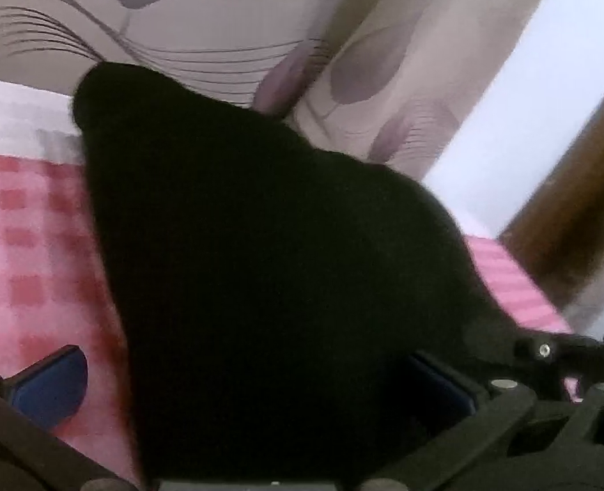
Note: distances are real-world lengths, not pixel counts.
measured distance the point at column 91, row 227 to the point at column 552, row 18 = 58 cm.
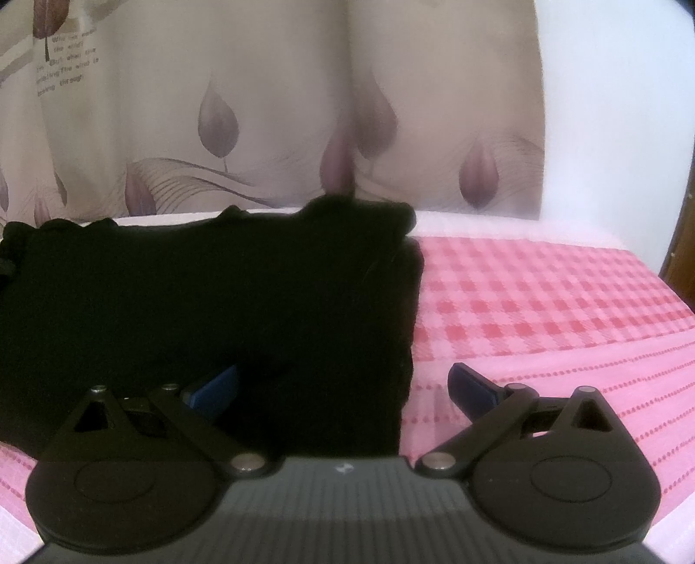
measured distance the point at column 433, row 58 to the point at column 309, row 46 = 13 cm.
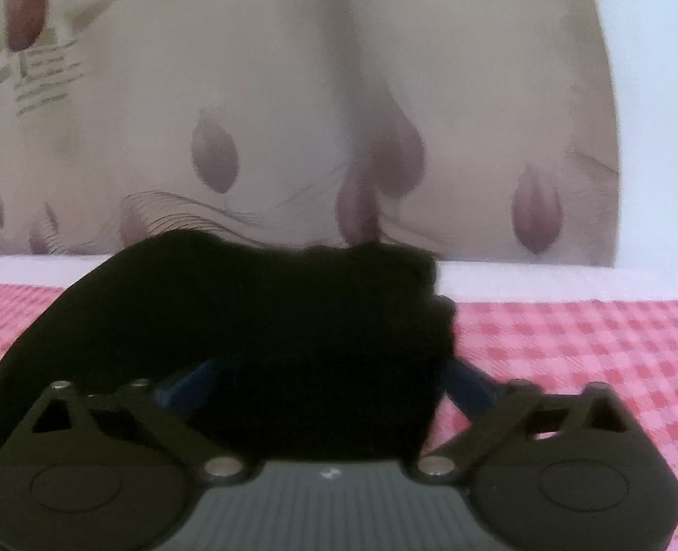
measured distance the point at column 563, row 93 to the point at column 483, row 221 = 14 cm.
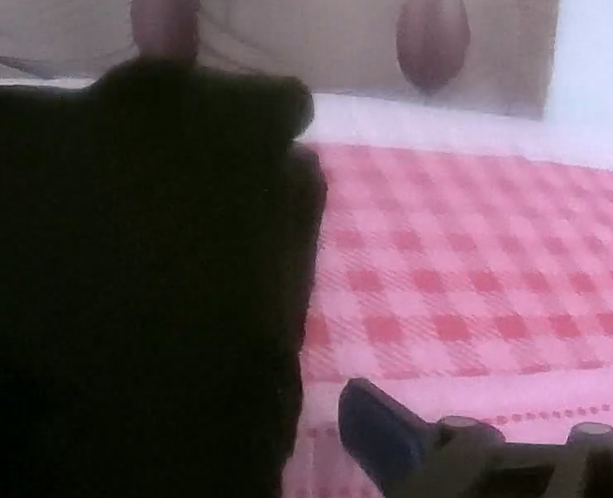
measured distance the point at column 79, row 12 to the point at column 224, row 29 = 9 cm.
